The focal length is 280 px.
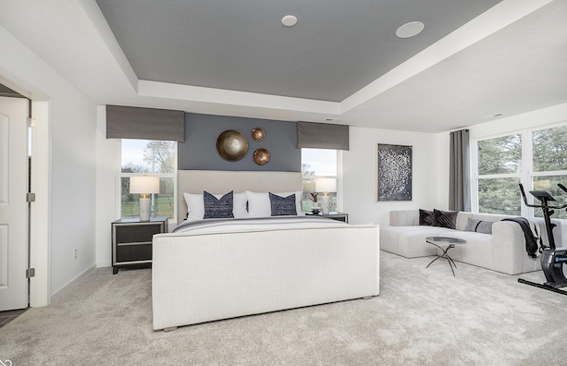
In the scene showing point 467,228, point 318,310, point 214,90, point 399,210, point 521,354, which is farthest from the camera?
point 399,210

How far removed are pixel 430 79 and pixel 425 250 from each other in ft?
8.95

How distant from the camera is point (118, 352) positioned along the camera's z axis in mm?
1855

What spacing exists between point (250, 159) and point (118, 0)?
9.64 ft

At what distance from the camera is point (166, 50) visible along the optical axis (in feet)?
9.67

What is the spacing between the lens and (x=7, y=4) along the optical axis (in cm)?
185

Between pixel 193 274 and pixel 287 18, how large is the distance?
2.28 metres

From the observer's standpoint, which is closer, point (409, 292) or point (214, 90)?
point (409, 292)

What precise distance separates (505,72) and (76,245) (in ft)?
17.5

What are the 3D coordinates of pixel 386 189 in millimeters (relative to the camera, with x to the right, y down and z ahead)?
(2158, 128, 5835)

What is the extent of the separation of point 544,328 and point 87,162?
17.1 ft

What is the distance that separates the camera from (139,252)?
3.77 m

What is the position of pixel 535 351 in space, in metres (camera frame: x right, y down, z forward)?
(1.70, 1.14, 1.87)

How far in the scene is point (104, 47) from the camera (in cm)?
245

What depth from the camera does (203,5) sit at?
2.24 metres

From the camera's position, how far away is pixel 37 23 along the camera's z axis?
207cm

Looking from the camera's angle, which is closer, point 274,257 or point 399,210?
point 274,257

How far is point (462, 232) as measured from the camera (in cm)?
452

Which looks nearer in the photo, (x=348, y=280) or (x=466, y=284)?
(x=348, y=280)

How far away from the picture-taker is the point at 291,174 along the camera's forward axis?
500 cm

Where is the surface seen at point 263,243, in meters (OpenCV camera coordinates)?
(-0.18, 0.52, 2.36)

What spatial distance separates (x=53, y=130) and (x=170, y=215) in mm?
2014

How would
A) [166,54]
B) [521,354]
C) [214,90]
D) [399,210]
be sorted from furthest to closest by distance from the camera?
[399,210] > [214,90] > [166,54] > [521,354]
